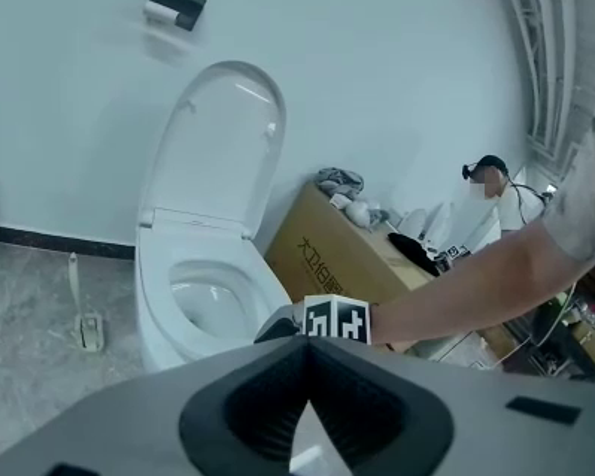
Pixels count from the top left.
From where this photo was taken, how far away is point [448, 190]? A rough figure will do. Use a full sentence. Point [448, 190] lies at roughly 1918 mm from the camera.
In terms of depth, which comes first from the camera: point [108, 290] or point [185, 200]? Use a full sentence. Weighing point [108, 290] against point [185, 200] for camera distance, the nearer is point [185, 200].
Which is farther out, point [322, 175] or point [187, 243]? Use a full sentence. Ranking point [322, 175] and point [187, 243] by depth, the farther comes out as point [322, 175].
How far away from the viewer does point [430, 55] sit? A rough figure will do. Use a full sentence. Relative to the camera, point [430, 55] sits at a depth of 908 mm.
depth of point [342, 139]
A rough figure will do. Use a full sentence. From where the picture was taken, point [342, 139] is about 1080 mm away.
